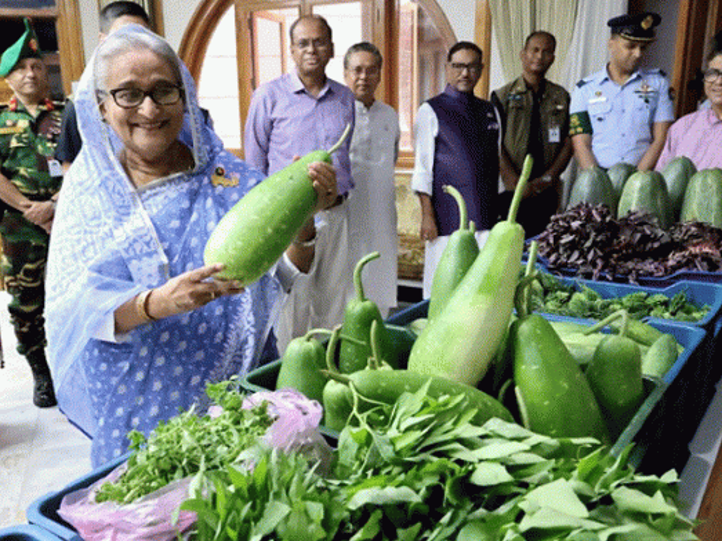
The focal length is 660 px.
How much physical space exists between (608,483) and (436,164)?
349 centimetres

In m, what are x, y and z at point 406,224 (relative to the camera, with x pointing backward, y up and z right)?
(-6.05, 0.42, 0.41)

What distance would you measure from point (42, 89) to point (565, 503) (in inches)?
131

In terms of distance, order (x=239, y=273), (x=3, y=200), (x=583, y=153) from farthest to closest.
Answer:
(x=583, y=153) > (x=3, y=200) > (x=239, y=273)

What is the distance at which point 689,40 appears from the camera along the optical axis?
182 inches

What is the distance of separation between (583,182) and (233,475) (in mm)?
2222

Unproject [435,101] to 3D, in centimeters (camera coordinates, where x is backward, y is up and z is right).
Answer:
(-405, 103, 45)

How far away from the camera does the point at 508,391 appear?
3.33 feet

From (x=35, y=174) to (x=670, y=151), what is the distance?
3099 mm

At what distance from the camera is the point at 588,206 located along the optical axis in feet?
7.47

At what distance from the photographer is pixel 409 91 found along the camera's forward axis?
6129 millimetres

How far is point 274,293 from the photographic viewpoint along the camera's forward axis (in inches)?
67.5

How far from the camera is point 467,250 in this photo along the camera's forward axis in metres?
1.17

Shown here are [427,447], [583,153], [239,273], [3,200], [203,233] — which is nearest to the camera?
[427,447]

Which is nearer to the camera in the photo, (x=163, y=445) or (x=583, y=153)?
(x=163, y=445)

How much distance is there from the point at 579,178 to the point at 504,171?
1.83 metres

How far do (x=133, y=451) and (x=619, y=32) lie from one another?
374 cm

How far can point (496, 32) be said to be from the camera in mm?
5365

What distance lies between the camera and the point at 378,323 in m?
1.12

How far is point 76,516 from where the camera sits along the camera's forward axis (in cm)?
76

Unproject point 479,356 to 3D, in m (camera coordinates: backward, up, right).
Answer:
(-0.96, -0.12, 0.17)

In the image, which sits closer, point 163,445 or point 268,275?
point 163,445

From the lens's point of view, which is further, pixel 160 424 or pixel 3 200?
pixel 3 200
